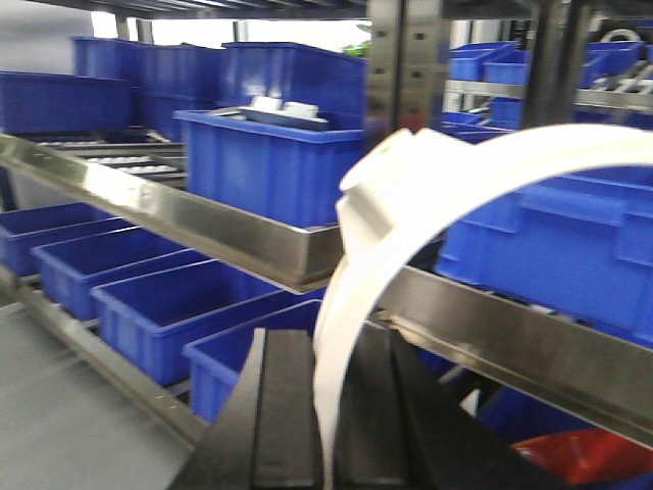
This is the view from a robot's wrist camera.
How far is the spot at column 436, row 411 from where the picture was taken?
Approx. 8.1 centimetres
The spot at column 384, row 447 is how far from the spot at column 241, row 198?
Approx. 79.1 centimetres
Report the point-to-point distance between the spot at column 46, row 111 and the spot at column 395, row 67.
Approx. 109.9 centimetres
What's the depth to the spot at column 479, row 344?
Approx. 64.2 centimetres
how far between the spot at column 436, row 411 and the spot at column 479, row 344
Approx. 59.8 centimetres
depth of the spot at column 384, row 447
Approx. 8.0 centimetres
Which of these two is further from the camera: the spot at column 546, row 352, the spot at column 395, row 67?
The spot at column 395, row 67
